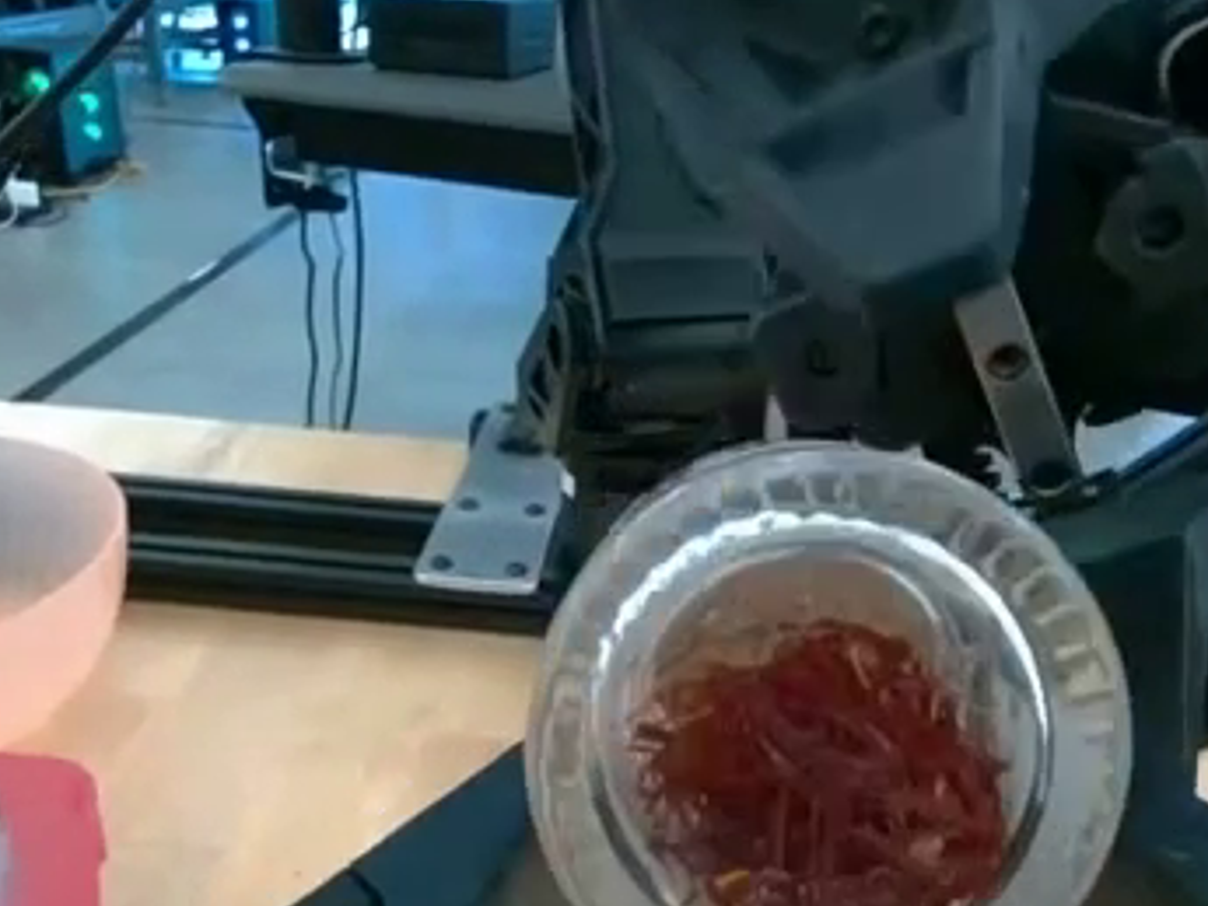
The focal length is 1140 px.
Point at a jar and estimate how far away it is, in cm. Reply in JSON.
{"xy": [824, 736], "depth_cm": 7.2}
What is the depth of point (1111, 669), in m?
0.071
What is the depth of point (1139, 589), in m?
0.133
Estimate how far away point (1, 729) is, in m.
0.351
